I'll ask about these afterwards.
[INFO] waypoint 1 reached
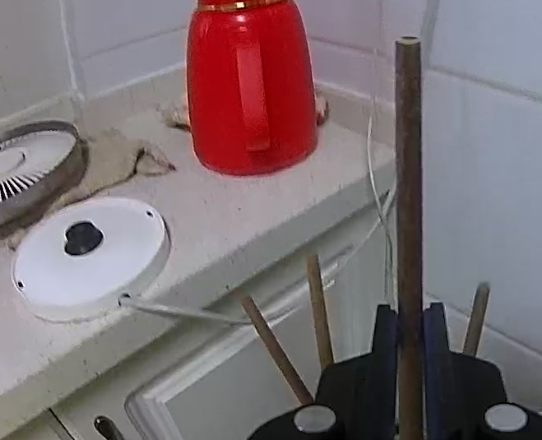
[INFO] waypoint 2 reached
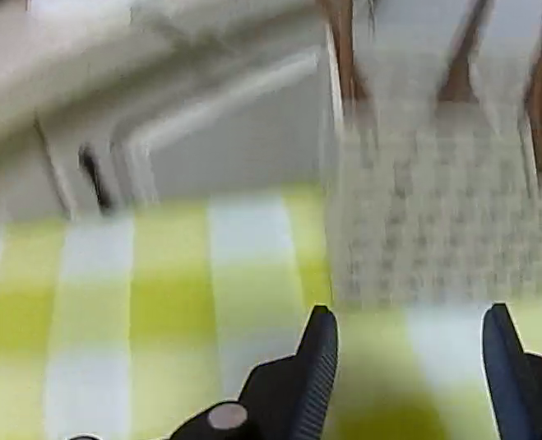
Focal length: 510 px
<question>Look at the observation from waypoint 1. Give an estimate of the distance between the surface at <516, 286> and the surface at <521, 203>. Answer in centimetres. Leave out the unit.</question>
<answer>10.8</answer>
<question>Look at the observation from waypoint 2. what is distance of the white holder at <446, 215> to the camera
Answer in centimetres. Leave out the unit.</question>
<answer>23.6</answer>
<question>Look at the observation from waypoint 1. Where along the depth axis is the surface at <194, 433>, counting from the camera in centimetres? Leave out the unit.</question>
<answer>53.0</answer>
